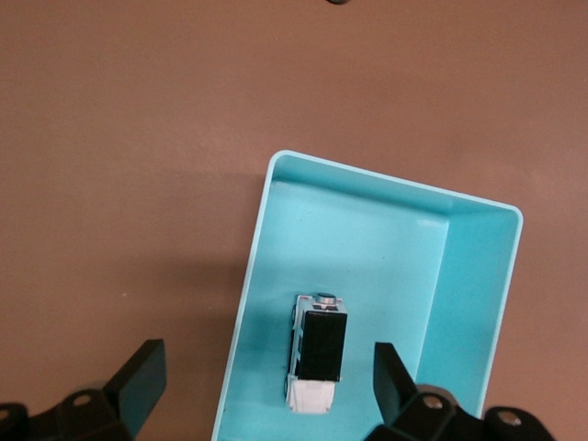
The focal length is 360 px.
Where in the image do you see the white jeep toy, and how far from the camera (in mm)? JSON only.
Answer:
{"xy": [317, 363], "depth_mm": 330}

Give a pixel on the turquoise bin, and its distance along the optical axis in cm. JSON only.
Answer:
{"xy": [478, 275], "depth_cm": 35.3}

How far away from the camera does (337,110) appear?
1.289 feet

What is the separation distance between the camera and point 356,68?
39.5 cm

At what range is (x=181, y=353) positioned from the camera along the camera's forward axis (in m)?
0.380

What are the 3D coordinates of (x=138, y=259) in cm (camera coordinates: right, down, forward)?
(-16.5, 3.9, 37.0)

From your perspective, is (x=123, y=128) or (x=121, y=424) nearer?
(x=121, y=424)

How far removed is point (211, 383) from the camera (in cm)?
38.6

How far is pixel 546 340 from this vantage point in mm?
442

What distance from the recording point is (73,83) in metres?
0.354

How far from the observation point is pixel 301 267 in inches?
15.37

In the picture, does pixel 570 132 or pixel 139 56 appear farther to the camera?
pixel 570 132

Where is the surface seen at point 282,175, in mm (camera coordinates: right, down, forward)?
(-14, -48, 369)

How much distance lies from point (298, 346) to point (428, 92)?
0.316m

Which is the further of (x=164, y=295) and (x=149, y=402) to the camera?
(x=164, y=295)

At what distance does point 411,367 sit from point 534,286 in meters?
0.188

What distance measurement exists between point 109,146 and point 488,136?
0.425 metres

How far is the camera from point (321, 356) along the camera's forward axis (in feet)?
1.084

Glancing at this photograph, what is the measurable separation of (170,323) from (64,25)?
320 millimetres
